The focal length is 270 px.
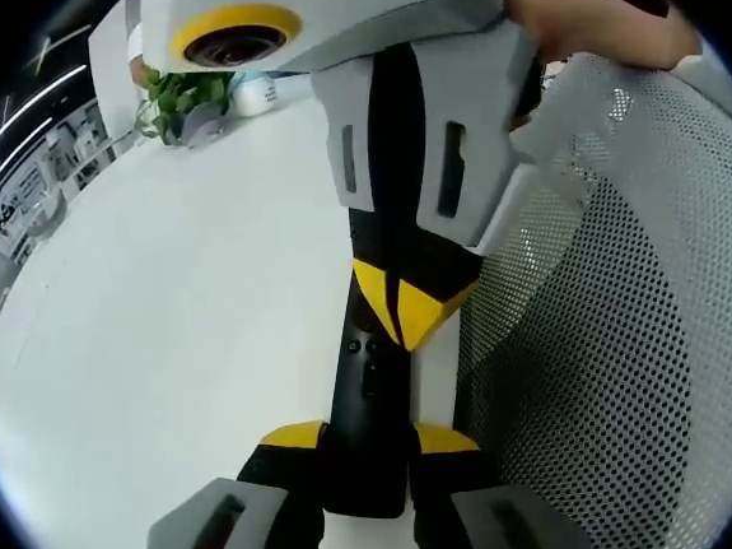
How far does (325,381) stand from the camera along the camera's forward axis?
5.41 inches

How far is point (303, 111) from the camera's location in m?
0.496

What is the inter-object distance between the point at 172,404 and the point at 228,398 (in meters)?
0.044

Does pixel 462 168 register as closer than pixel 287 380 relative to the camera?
Yes

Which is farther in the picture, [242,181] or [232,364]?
[242,181]

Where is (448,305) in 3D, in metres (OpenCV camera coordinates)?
(0.030, 0.011, 0.093)

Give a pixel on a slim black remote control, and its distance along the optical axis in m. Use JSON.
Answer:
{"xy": [366, 408], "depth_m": 0.114}

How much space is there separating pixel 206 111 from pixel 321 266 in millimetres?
484

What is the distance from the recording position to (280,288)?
0.593 ft

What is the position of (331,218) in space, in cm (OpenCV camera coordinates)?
(-3.0, -4.9, 22.9)

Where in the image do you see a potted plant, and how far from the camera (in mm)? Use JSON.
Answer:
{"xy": [185, 96], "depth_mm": 384}

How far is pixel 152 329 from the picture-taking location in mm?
158

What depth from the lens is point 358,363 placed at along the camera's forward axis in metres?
0.131

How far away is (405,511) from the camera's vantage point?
3.28 inches

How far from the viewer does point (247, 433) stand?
116 mm

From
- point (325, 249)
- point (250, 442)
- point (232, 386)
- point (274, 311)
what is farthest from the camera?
point (325, 249)

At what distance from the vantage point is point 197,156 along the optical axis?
0.383 m

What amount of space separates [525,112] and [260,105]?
0.649 metres

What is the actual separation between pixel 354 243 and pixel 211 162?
373 millimetres
